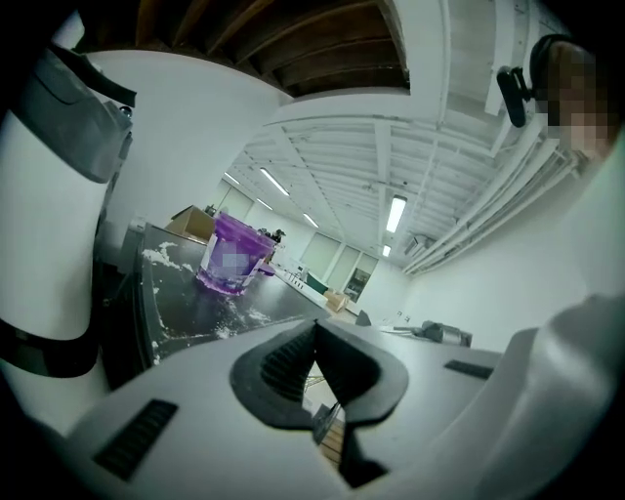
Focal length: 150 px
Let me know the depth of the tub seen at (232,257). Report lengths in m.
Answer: 0.30m from the camera.
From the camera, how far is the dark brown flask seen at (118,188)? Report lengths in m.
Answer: I can't tell, because I don't see any dark brown flask.
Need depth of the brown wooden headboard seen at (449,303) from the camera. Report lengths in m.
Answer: There isn't a brown wooden headboard in this view.
